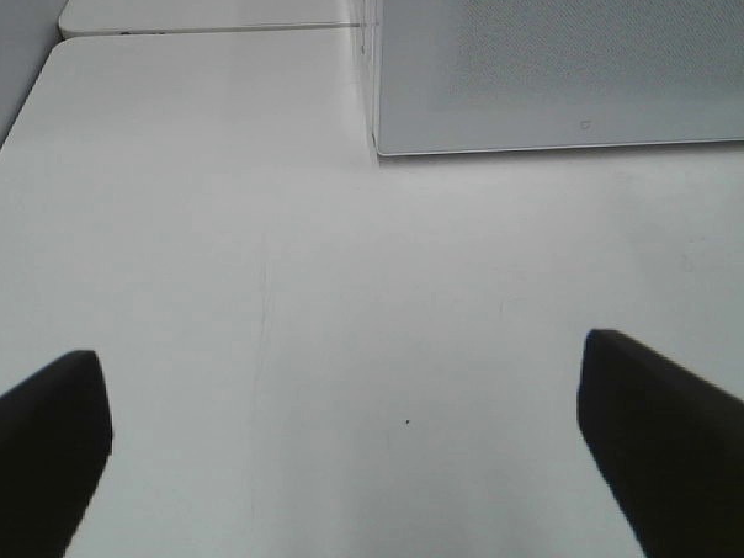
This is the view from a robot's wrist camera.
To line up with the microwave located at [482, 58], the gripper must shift right.
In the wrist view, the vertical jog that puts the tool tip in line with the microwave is 3cm up.
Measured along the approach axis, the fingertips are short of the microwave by 37cm.
